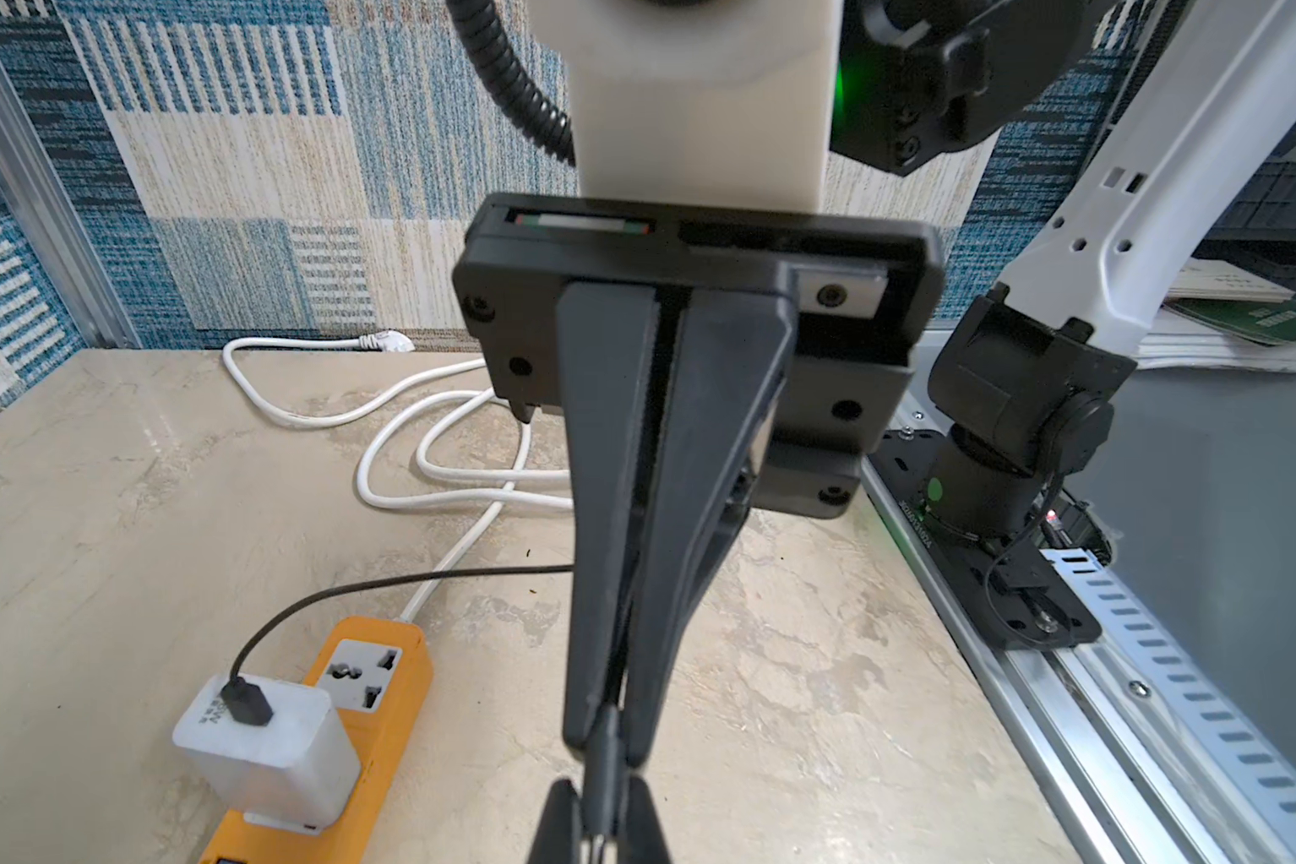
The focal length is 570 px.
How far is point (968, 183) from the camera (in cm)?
57.0
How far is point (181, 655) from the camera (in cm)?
31.5
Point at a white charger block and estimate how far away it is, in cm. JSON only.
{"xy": [285, 771], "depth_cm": 19.9}
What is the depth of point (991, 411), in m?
0.338
